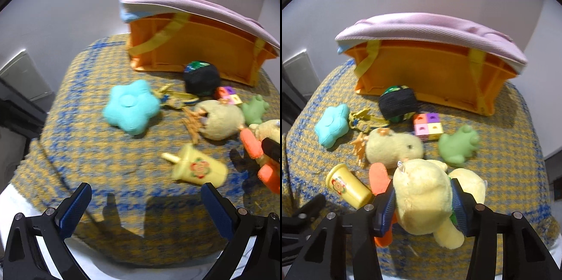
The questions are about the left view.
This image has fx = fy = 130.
- In this picture, how far from the camera is the black ball at [201, 80]?
A) 33.5 cm
B) 70.9 cm
C) 15.8 cm
- C) 15.8 cm
- In this picture, how far from the camera is the yellow cup at [199, 170]?
A) 17.8 cm
B) 11.5 cm
- B) 11.5 cm
- In this picture, how far from the camera is the teal star cushion at [130, 105]?
A) 10.2 cm
B) 4.2 cm
C) 15.9 cm
D) 6.6 cm
- C) 15.9 cm
- In this picture, how far from the camera is the point at [177, 62]?
A) 44.5 cm
B) 20.9 cm
C) 9.8 cm
D) 4.6 cm
- B) 20.9 cm
- In this picture, how far from the camera is the point at [167, 113]?
A) 36.5 cm
B) 18.0 cm
C) 150.6 cm
D) 74.2 cm
- B) 18.0 cm
- In this picture, how far from the camera is the point at [241, 183]?
A) 13.2 cm
B) 26.1 cm
C) 101.7 cm
D) 51.5 cm
- A) 13.2 cm
- If you measured from the camera, how much farther would the point at [89, 161] be than the point at [81, 230]?
A) 9.0 cm
B) 4.8 cm
- B) 4.8 cm
- I'd like the distance from the camera to the point at [40, 206].
A) 20.9 cm
B) 11.0 cm
C) 39.7 cm
D) 5.8 cm
- B) 11.0 cm
